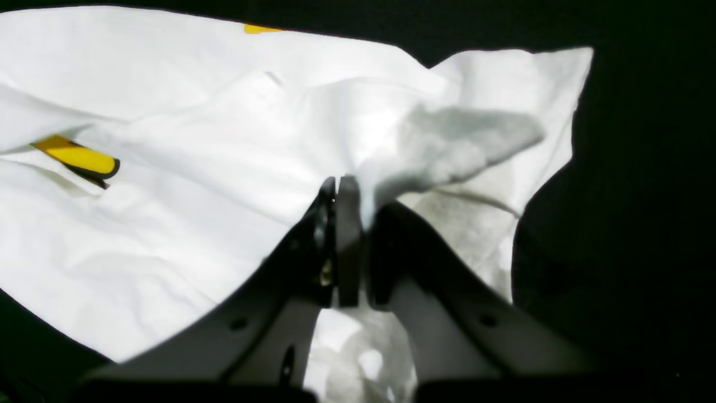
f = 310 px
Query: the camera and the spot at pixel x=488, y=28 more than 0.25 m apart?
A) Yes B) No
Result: B
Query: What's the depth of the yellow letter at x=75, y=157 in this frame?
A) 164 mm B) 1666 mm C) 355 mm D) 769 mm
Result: A
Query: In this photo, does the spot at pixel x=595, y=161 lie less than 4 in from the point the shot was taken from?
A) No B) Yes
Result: A
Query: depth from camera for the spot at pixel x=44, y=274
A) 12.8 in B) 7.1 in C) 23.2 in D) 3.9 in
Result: B
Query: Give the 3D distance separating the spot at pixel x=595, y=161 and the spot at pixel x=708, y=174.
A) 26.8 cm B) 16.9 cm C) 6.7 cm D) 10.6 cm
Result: C
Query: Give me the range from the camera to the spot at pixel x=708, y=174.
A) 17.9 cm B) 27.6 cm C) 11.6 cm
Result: A
